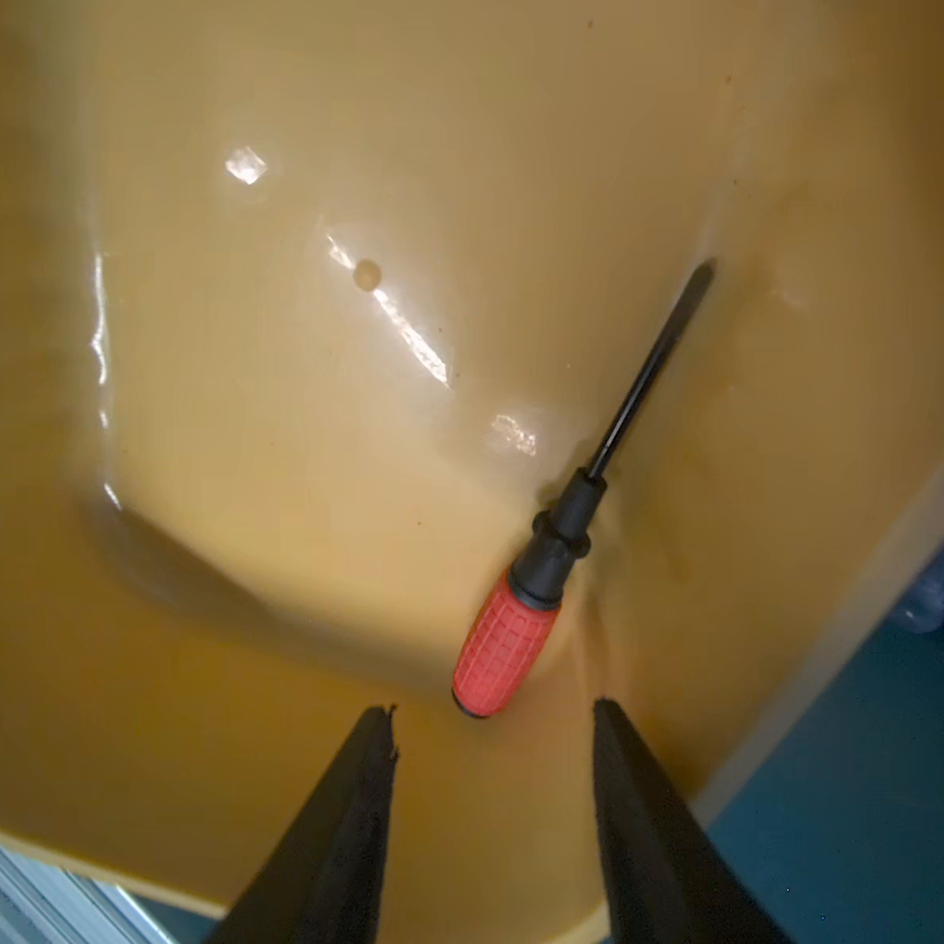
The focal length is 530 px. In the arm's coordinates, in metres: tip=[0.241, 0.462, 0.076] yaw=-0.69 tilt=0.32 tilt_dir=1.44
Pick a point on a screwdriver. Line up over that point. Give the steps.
Screwdriver: at (507, 647)
Where the gripper would land: (509, 635)
Offset right in the image ≈ -0.001 m
Offset up in the image ≈ -0.003 m
Image right, in the arm's axes = (cos(yaw), sin(yaw)) = (cos(-0.69), sin(-0.69)) = (0.771, -0.637)
Image up, in the arm's axes = (-sin(yaw), cos(yaw)) = (0.637, 0.771)
Move = offset right · image right + offset up · image up = -0.001 · (0.771, -0.637) + (-0.003) · (0.637, 0.771) = (-0.003, -0.002) m
Goal = tip + move = (0.241, 0.462) + (-0.003, -0.002) = (0.238, 0.460) m
Distance to move = √((-0.003)² + (-0.002)²) = 0.004 m
Already lined up (within 0.02 m)? 0.004 < 0.02, so yes
